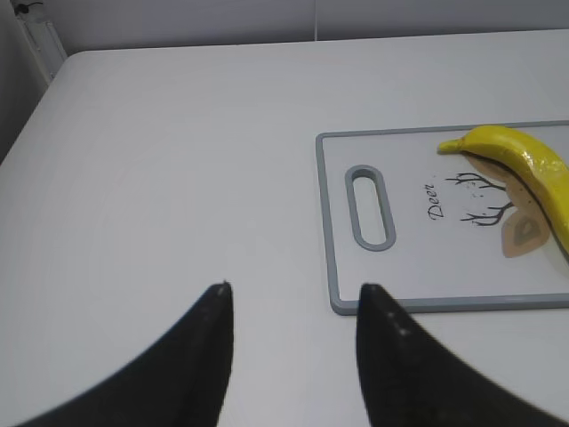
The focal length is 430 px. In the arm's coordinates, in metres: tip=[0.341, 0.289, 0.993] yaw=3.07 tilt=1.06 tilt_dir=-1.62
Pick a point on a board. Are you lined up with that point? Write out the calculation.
Board: at (332, 221)
Spot straight below the gripper: below the image
Gap right in the image: about 0.031 m
Gap up in the image: about 0.215 m
Image right, in the arm's axes = (cos(yaw), sin(yaw)) = (cos(3.07), sin(3.07)) = (-0.997, 0.072)
Image up, in the arm's axes = (-sin(yaw), cos(yaw)) = (-0.072, -0.997)
Move = gap right * image right + gap up * image up = 0.031 * (-0.997, 0.072) + 0.215 * (-0.072, -0.997) = (-0.046, -0.212) m
Target = tip + move = (0.341, 0.289) + (-0.046, -0.212) = (0.295, 0.077) m
Distance to move = sqrt((-0.046)^2 + (-0.212)^2) = 0.217 m
Lined up (within 0.02 m)? 0.217 >= 0.02, so no
